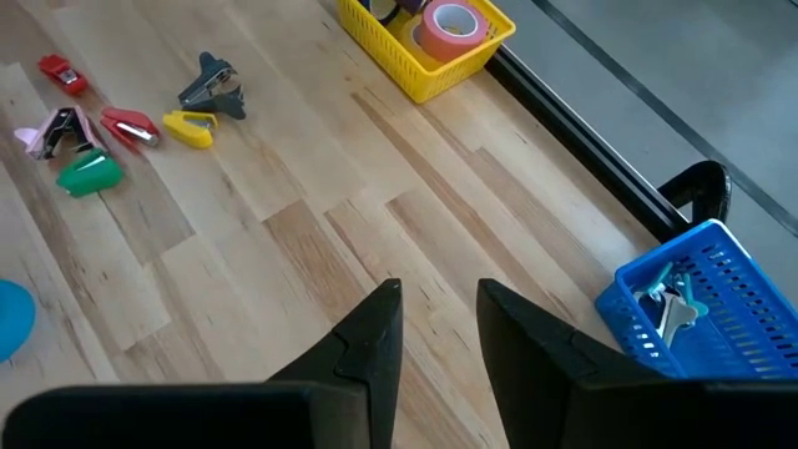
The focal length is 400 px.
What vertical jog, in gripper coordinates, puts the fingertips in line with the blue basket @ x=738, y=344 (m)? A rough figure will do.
It's 0.15 m down in the gripper's frame.

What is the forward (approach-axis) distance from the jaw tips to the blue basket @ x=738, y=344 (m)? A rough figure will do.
About 0.17 m.

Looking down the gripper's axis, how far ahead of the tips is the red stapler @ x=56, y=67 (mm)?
About 258 mm along the axis.

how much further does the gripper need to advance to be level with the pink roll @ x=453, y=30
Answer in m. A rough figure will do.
0.31 m.

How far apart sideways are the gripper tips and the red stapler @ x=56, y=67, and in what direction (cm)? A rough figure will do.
Around 30 cm to the left.

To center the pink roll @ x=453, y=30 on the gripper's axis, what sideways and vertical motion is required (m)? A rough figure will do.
You'd move 0.03 m to the right and 0.09 m up.

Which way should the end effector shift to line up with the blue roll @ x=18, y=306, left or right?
That's left.

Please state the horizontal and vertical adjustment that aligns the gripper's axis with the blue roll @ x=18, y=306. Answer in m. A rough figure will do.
Aligning the claw with the blue roll @ x=18, y=306 in the gripper frame takes 0.27 m to the left and 0.09 m down.

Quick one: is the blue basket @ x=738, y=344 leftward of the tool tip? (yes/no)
No

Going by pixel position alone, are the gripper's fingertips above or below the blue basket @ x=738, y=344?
In the image, the gripper's fingertips are above the blue basket @ x=738, y=344.

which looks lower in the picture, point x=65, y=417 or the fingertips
In the picture, point x=65, y=417 appears lower than the fingertips.

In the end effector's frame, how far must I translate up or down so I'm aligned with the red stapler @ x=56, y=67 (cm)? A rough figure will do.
The gripper should go 6 cm up.

